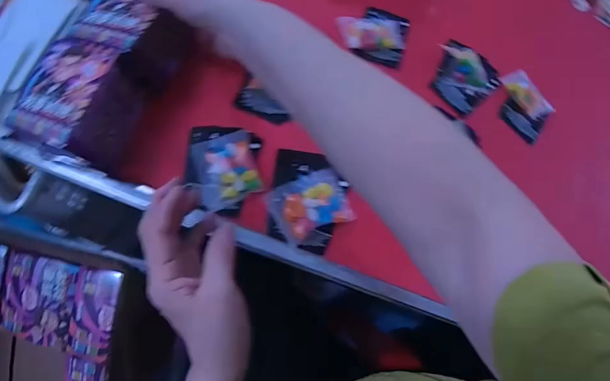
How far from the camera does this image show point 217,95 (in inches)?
16.01

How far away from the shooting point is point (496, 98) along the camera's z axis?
1.443 feet

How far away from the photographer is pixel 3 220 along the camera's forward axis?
25.98 inches

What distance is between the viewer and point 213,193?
37.9 cm

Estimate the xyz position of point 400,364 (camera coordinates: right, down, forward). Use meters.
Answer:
(0.138, 0.250, 0.522)

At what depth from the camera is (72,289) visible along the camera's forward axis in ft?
2.137

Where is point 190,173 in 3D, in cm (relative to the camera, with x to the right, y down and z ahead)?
(-11.3, -1.9, 38.1)

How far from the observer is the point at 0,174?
21.95 inches

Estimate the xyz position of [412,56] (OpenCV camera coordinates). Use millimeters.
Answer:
(123, -164, 444)

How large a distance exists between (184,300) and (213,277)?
1.00 inches

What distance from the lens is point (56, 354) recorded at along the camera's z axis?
60.9 centimetres

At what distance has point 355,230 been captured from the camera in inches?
15.55

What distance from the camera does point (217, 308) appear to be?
252 mm
